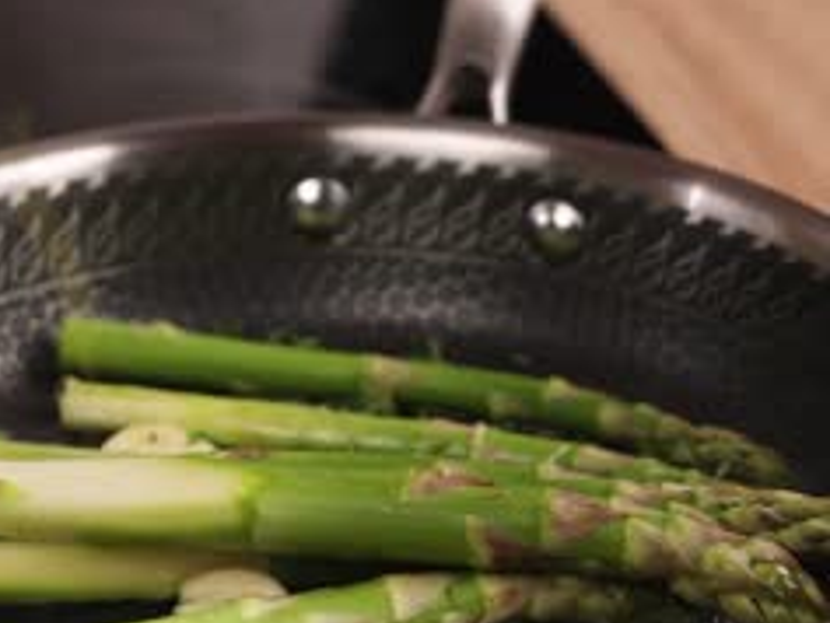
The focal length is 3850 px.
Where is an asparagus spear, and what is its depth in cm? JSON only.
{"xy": [404, 386], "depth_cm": 73.3}
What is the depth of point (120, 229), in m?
0.78
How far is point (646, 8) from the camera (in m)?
0.95
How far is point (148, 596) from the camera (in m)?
0.67
